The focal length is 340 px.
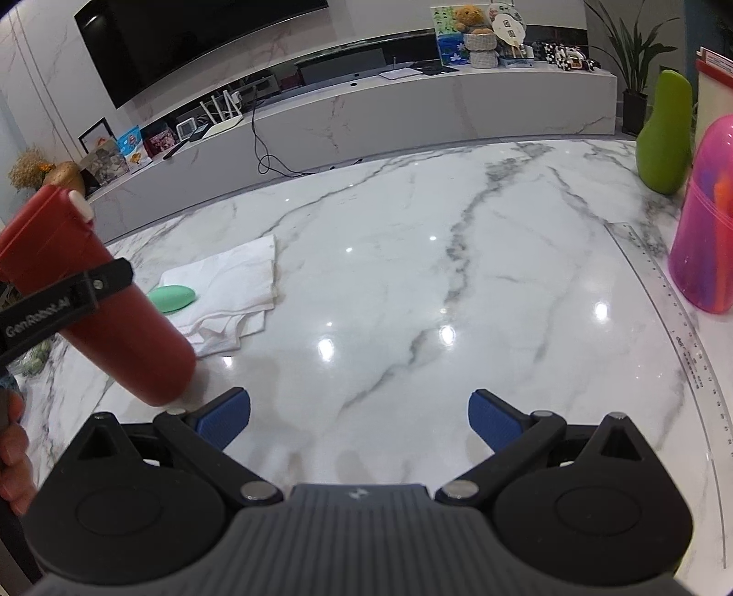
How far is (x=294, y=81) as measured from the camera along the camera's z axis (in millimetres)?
1281

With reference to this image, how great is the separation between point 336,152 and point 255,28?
0.673 meters

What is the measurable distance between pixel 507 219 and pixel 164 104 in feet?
5.841

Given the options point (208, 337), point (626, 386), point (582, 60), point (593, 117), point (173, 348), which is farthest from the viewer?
point (593, 117)

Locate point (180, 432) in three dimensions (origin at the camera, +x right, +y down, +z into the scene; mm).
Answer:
(-45, 31, 74)

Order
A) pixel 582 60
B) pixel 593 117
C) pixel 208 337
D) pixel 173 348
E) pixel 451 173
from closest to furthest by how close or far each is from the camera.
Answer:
pixel 173 348 → pixel 208 337 → pixel 451 173 → pixel 582 60 → pixel 593 117

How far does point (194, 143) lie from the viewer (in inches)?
50.11

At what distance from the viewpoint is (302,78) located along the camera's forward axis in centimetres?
127.2

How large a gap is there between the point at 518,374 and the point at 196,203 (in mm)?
1658

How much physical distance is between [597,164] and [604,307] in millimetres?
230

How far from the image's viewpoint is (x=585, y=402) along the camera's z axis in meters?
0.162

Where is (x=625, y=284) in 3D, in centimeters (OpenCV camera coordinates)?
(20.0, -1.9, 20.2)

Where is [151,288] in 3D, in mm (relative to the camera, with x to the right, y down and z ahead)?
(-254, -25, 362)

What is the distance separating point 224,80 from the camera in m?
1.234

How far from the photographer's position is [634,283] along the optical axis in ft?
0.654

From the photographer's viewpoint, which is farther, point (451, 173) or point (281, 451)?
point (451, 173)

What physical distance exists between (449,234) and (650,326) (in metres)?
0.182

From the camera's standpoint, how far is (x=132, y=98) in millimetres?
1165

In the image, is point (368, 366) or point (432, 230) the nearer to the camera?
point (368, 366)

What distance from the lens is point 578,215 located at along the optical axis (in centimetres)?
26.0

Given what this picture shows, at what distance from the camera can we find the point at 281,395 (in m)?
0.220

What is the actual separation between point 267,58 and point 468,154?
133.2cm

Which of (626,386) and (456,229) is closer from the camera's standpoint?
(626,386)
